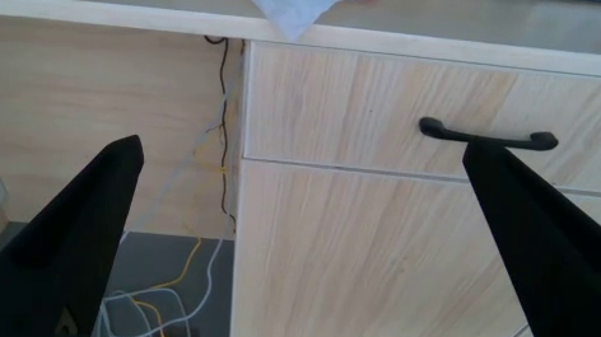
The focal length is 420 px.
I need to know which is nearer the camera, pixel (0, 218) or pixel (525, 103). pixel (525, 103)
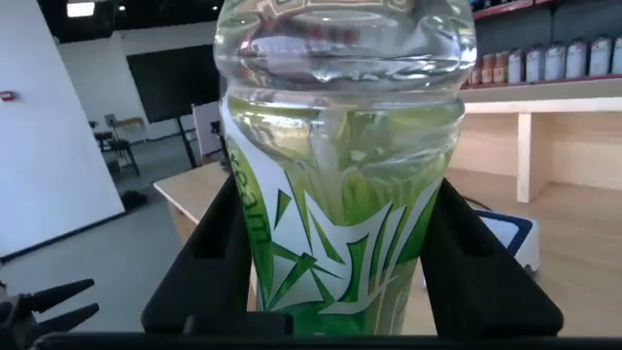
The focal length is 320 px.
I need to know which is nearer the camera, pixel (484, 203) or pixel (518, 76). pixel (484, 203)
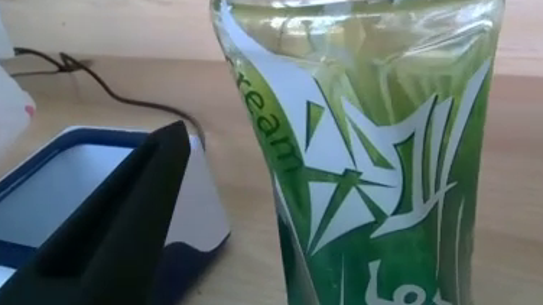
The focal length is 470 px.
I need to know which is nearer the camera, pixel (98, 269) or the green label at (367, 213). pixel (98, 269)
